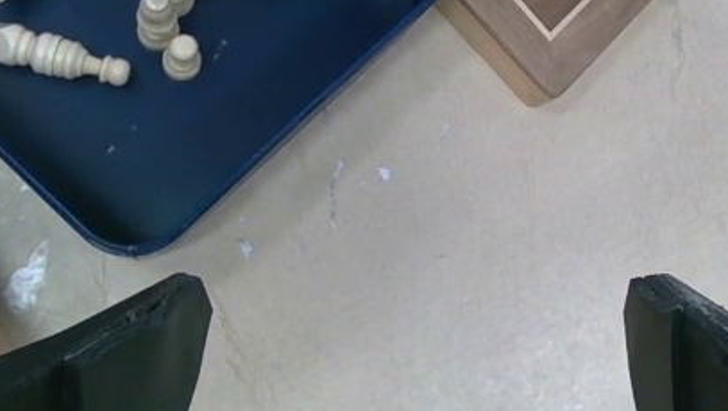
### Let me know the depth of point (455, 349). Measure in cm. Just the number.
36

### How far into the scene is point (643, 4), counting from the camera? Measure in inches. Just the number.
15

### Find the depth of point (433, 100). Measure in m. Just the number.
0.37

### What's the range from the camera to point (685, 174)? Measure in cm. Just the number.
40

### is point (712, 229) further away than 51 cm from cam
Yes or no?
no

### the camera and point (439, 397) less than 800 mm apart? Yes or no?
yes

